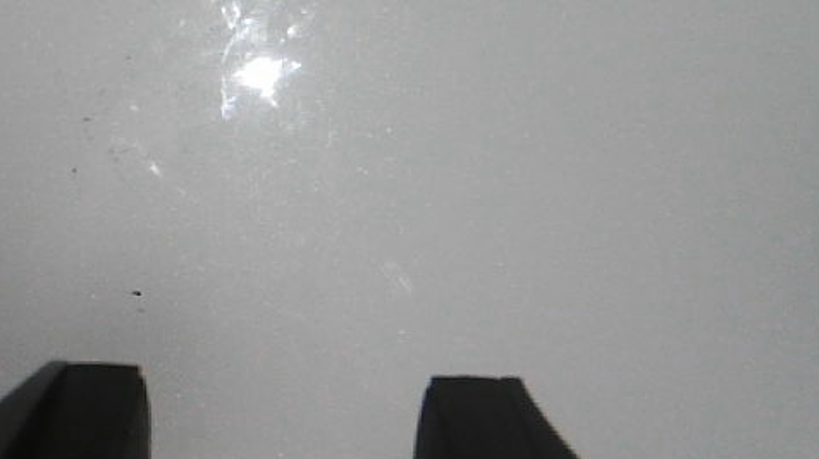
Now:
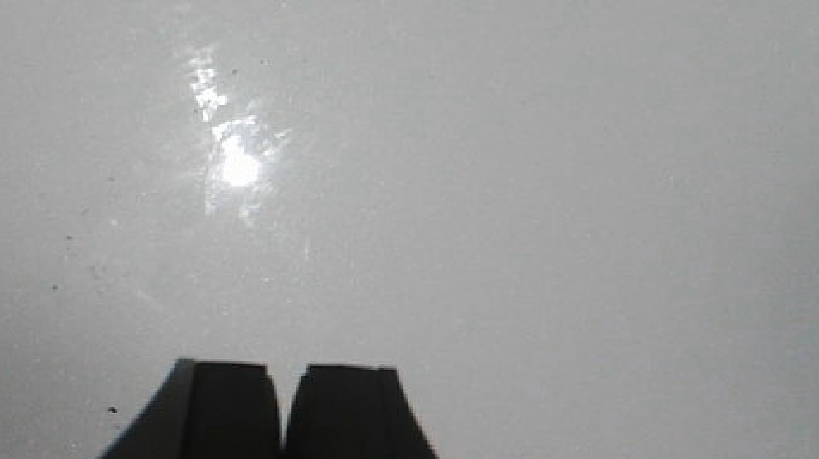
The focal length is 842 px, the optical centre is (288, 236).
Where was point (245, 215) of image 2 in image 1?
[269, 96]
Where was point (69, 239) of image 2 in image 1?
[86, 121]
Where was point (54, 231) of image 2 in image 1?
[70, 112]
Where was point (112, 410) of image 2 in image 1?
[137, 292]
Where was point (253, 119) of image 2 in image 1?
out of view
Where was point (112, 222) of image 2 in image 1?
[130, 103]
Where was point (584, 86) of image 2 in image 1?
out of view
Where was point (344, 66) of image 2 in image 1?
out of view
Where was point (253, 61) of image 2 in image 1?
out of view
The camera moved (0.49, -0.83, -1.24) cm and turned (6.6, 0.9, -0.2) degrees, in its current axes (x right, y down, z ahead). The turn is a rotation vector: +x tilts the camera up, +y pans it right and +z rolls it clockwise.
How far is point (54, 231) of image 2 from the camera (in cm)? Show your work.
Same point in image 1: (70, 112)
Lens distortion: small
Without the rotation = (70, 112) rotated by (-6.6, -0.9, 0.2) degrees = (58, 209)
Parallax in y = 209 - 231 = -22 px
Pixels from centre = 209 - 236 = -27 px
Depth = (focal length * move down - pixels from centre * move ahead) / parallax = (842 * (-0.83) - (-27) * (-1.24)) / (-22) = (-698.86 - 33.48) / (-22) = -732.34 / (-22) = 33.3 cm
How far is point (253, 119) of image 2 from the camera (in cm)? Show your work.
Same point in image 1: out of view, so can't triangulate
Depth by eye ~ 35.1 cm
